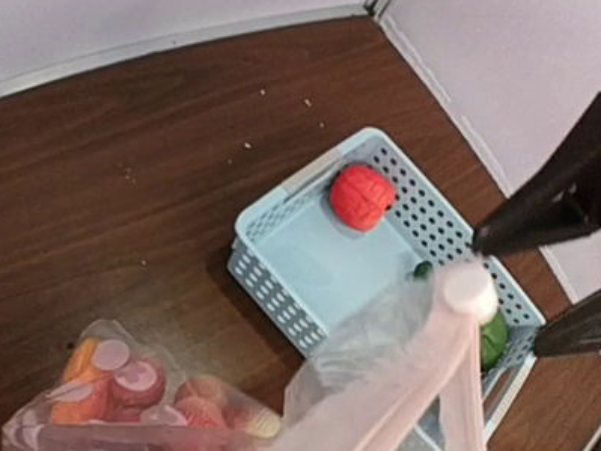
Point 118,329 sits 16 inches from the camera.
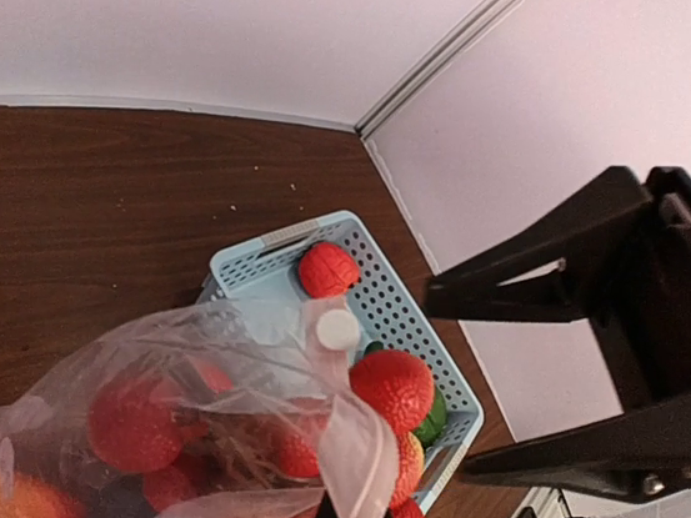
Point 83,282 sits 13 inches from the camera.
